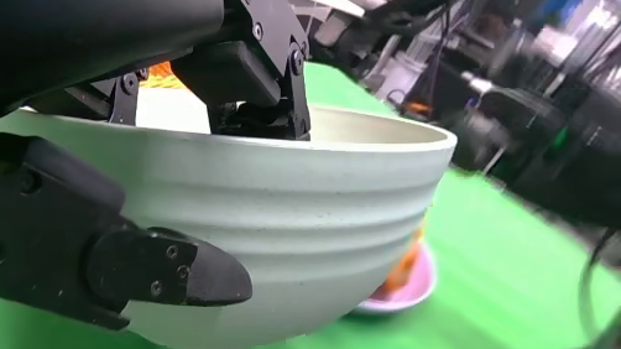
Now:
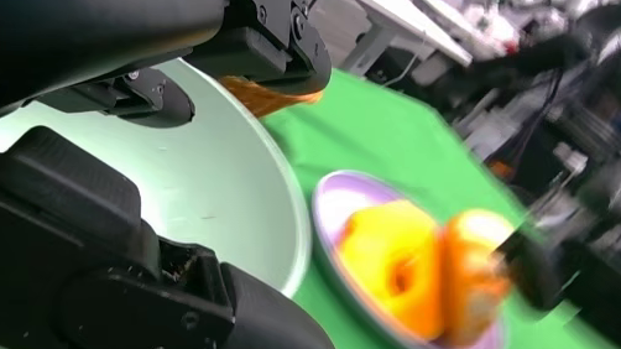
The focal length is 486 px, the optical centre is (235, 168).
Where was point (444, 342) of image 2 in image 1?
[381, 287]
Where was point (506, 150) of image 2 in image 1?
[418, 89]
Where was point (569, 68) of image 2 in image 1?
[454, 1]
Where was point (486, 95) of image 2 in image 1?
[388, 42]
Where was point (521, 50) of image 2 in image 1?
out of view
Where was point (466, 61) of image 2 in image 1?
[360, 13]
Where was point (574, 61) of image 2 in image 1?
out of view
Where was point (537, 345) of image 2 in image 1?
[470, 264]
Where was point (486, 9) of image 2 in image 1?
out of view
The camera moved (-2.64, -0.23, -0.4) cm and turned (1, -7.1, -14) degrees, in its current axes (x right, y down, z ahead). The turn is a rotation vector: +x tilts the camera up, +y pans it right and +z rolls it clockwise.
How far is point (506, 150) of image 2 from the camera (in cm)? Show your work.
Match in image 1: (418, 89)
Lens distortion: small
Without the rotation = (418, 89) rotated by (-1, 7.1, 14) degrees = (503, 150)
Shift in x = 503 - 506 = -3 px, too small to triangulate
Depth ≈ 273.8 cm
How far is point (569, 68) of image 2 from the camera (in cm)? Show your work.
Match in image 1: (454, 1)
Lens distortion: too large to triangulate
Depth ≈ 187.5 cm
